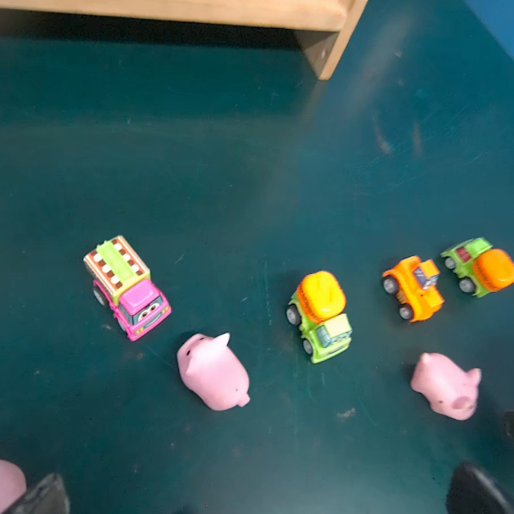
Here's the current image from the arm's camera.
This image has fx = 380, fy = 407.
Which side of the image centre is crowded by the pink truck, left or right?

Left

In which direction, right or left, would the pink truck travel across the frame if it were taken away from the middle?

Left

Treating the image as a 2D array with row 0 at the bottom, is the pink truck in a higher-numbered row than the pink pig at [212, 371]?

Yes

